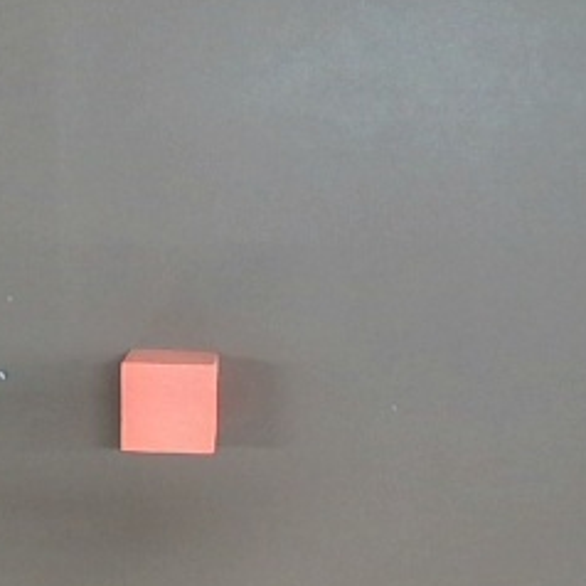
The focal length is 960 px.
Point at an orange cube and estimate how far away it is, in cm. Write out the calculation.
Pixel: (168, 385)
Edge pixels: (169, 350), (169, 451)
Span in pixels = 451 − 350 = 101 px
True span ≈ 6.7 cm
Distance from the camera = focal length × true span ÷ span in pixels = 960 × 6.7 ÷ 101 = 63.7 cm
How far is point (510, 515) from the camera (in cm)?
70.1
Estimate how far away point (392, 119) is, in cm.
65.0
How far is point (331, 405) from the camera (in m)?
0.687
